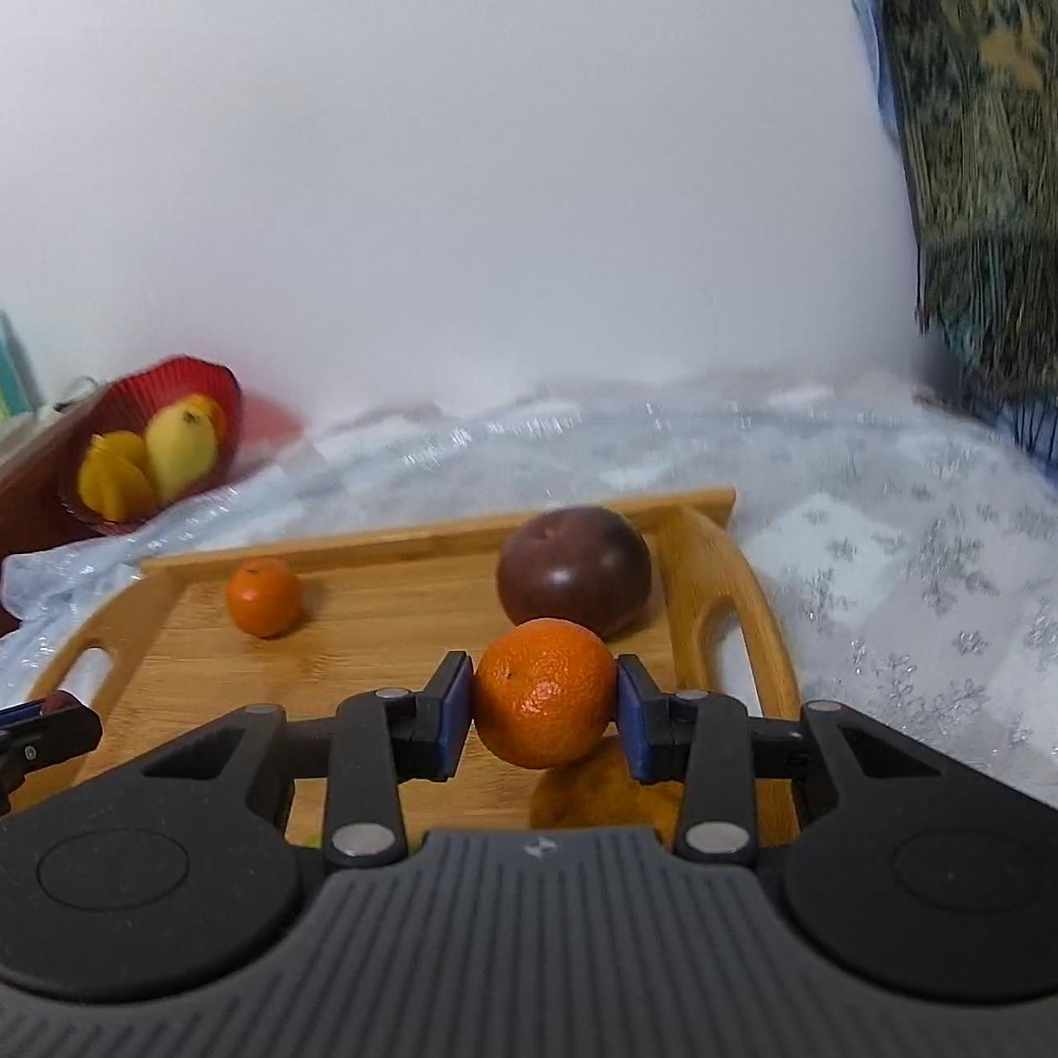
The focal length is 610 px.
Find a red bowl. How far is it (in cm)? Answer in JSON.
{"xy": [225, 391], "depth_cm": 54.5}
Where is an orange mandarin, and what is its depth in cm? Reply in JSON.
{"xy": [544, 692], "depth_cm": 12.5}
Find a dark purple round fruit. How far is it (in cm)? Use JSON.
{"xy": [573, 570], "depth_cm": 23.7}
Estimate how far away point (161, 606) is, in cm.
33.0
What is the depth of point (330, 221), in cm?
53.3
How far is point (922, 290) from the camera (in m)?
0.472
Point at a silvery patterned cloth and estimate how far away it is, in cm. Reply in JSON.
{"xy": [958, 619], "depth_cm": 23.2}
